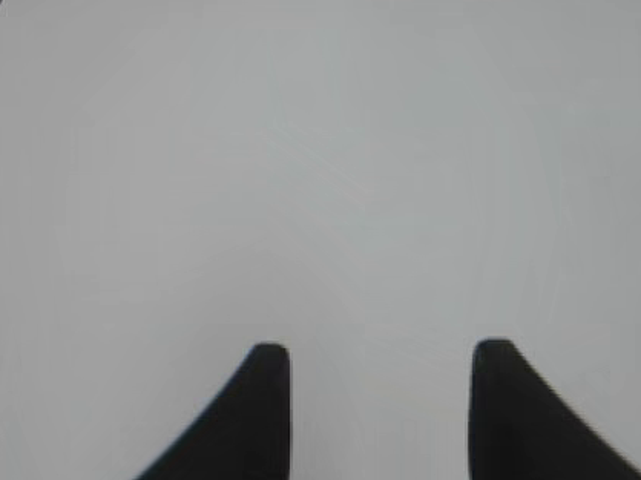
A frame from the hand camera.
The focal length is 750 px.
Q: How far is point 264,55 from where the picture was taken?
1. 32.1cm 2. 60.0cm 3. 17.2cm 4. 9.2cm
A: 2.
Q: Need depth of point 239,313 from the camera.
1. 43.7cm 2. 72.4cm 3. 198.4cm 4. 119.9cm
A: 1.
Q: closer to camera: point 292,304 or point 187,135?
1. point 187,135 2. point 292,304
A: 2.
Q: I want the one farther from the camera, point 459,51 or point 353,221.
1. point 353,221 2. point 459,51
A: 2.
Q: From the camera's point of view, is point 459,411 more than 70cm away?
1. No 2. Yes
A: 1.
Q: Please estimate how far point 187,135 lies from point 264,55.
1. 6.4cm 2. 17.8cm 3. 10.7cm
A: 3.
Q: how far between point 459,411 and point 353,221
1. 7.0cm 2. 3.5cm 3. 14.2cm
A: 3.
